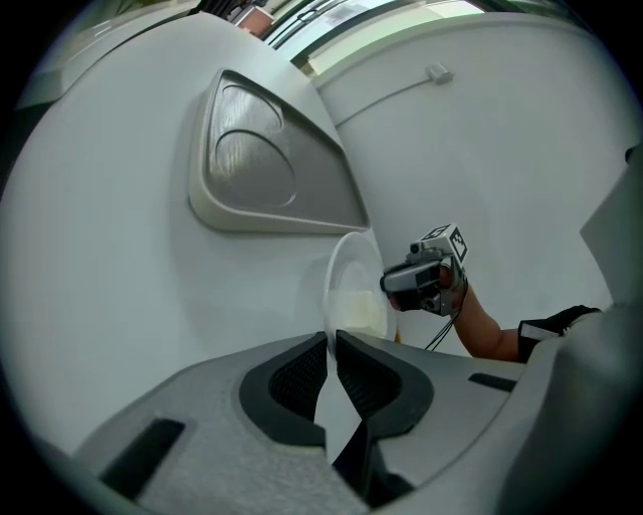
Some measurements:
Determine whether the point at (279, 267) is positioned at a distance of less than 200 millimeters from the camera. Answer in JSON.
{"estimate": true}
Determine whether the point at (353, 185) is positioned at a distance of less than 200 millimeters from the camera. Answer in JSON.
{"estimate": false}
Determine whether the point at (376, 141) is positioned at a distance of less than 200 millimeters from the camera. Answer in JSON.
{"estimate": false}
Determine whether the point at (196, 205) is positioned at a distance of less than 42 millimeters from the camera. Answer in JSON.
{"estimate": false}
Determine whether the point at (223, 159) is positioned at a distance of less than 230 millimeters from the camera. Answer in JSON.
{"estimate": true}
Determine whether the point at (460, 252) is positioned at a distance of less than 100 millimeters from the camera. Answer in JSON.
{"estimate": false}
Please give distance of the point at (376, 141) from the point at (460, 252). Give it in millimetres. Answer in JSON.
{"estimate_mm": 547}
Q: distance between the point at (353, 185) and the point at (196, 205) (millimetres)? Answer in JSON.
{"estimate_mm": 334}
